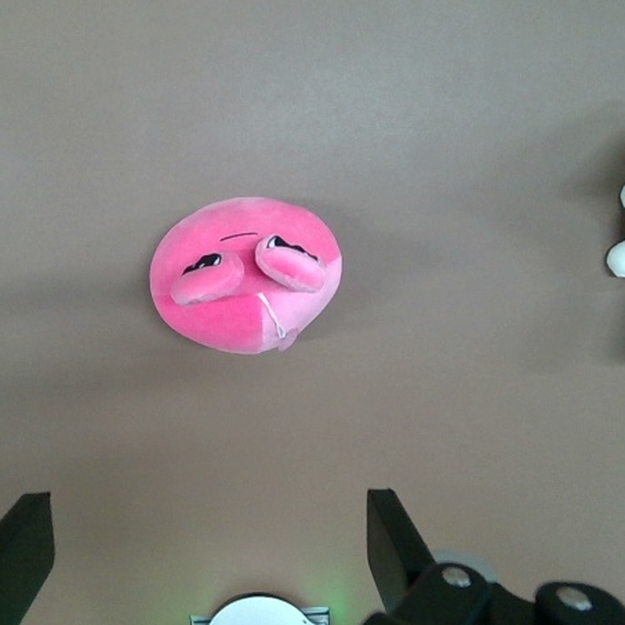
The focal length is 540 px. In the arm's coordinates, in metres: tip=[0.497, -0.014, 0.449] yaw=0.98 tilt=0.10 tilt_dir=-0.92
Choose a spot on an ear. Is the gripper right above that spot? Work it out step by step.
Ear: pixel (215, 276)
Where the gripper would land: (239, 301)
Gap right in the picture ≈ -0.017 m
Gap up in the picture ≈ 0.029 m
Picture right, in the arm's axes = (cos(yaw), sin(yaw)) = (cos(0.98), sin(0.98)) = (0.557, 0.830)
Picture up, in the arm's axes = (-sin(yaw), cos(yaw)) = (-0.830, 0.557)
Move = gap right × picture right + gap up × picture up = -0.017 × (0.557, 0.830) + 0.029 × (-0.830, 0.557) = (-0.034, 0.002) m
Target = tip + move = (0.497, -0.014) + (-0.034, 0.002) = (0.463, -0.012) m
Length of the move = √((-0.034)² + 0.002²) = 0.034 m
Lined up (within 0.02 m)? 0.034 ≥ 0.02, so no
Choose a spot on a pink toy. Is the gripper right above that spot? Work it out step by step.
Pink toy: pixel (246, 269)
Where the gripper would land: (239, 301)
Gap right in the picture ≈ 0.005 m
Gap up in the picture ≈ 0.028 m
Picture right, in the arm's axes = (cos(yaw), sin(yaw)) = (cos(0.98), sin(0.98)) = (0.557, 0.830)
Picture up, in the arm's axes = (-sin(yaw), cos(yaw)) = (-0.830, 0.557)
Move = gap right × picture right + gap up × picture up = 0.005 × (0.557, 0.830) + 0.028 × (-0.830, 0.557) = (-0.020, 0.020) m
Target = tip + move = (0.497, -0.014) + (-0.020, 0.020) = (0.477, 0.006) m
Length of the move = √((-0.020)² + 0.020²) = 0.028 m
Lined up (within 0.02 m)? 0.028 ≥ 0.02, so no
